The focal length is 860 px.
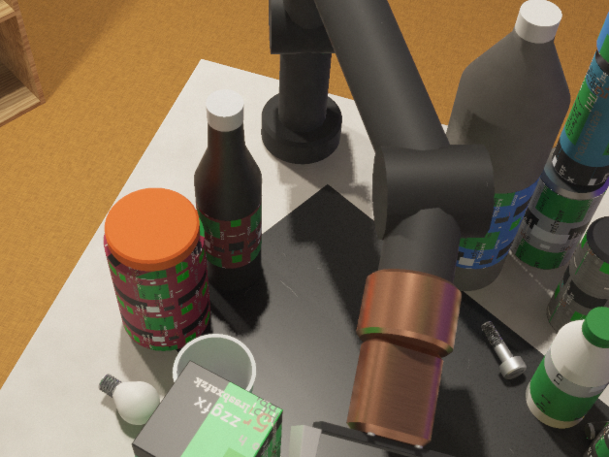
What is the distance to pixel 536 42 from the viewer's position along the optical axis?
64.0 cm

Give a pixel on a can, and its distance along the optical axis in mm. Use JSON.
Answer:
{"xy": [556, 219], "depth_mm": 814}

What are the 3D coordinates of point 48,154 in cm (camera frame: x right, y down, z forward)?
(-64.6, -18.6, 215.9)

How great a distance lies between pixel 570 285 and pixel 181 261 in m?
0.349

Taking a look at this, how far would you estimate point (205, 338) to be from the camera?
2.299 ft

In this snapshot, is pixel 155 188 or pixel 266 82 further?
pixel 266 82

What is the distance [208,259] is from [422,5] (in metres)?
1.921

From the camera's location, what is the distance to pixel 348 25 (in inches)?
25.60

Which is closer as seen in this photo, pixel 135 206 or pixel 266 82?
pixel 135 206

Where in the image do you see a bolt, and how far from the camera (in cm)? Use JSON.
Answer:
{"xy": [504, 354], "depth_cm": 80.3}

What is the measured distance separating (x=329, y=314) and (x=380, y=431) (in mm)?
289

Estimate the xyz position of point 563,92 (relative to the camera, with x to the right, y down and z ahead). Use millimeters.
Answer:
(201, -105, 680)

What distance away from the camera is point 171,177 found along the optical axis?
931mm

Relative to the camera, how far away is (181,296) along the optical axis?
2.413 feet

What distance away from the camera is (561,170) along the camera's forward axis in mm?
785

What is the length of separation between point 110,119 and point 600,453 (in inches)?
69.06

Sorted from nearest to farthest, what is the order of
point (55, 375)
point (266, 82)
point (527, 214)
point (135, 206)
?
point (135, 206), point (55, 375), point (527, 214), point (266, 82)

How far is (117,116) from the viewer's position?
224.5cm

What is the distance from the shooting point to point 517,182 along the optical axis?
0.728 meters
